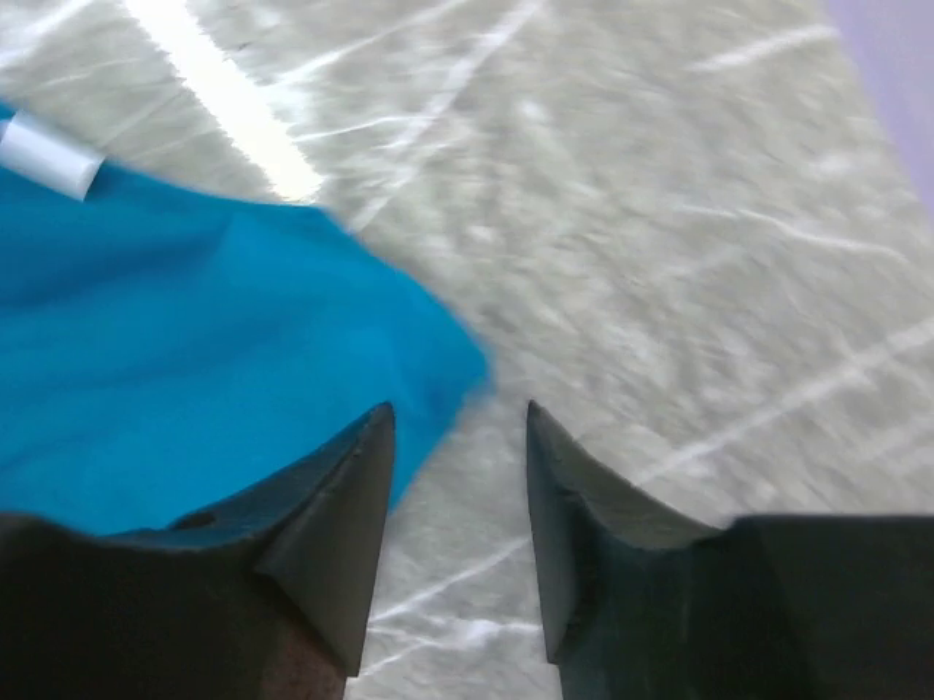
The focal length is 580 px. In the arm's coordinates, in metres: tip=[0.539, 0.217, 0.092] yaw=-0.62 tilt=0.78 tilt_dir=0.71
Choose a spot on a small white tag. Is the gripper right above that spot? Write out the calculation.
Small white tag: pixel (37, 152)
Spot straight below the gripper: (426, 376)
Error right in the picture ≈ -0.123 m
Error up in the picture ≈ 0.077 m
Picture right, in the arm's axes = (cos(yaw), sin(yaw)) = (cos(-0.62), sin(-0.62)) = (0.814, -0.581)
Picture up, in the arm's axes = (-sin(yaw), cos(yaw)) = (0.581, 0.814)
Move = error right * picture right + error up * picture up = -0.123 * (0.814, -0.581) + 0.077 * (0.581, 0.814) = (-0.055, 0.134) m
Goal = tip + move = (0.539, 0.217) + (-0.055, 0.134) = (0.484, 0.351) m
Length of the move = sqrt((-0.055)^2 + 0.134^2) = 0.145 m
Lined up (within 0.02 m)? 0.145 >= 0.02, so no
